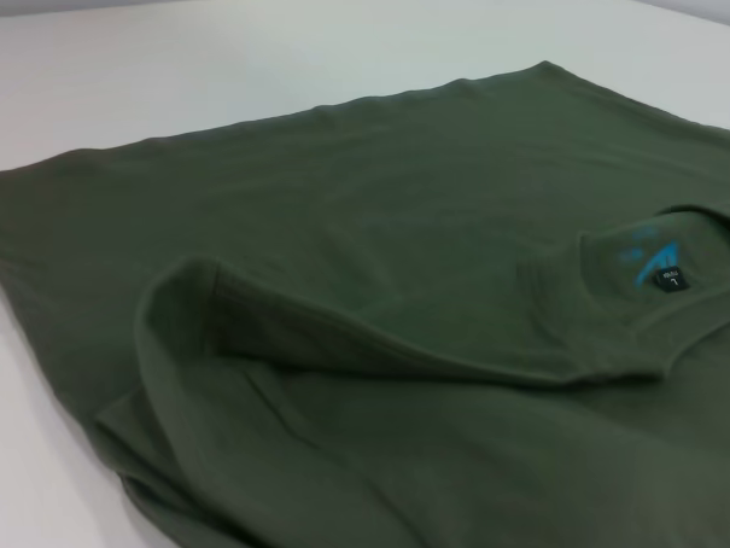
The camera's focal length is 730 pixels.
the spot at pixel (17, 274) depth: 348 millimetres.
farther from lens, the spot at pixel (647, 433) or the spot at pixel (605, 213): The spot at pixel (605, 213).
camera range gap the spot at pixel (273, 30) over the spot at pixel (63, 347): 445 millimetres.
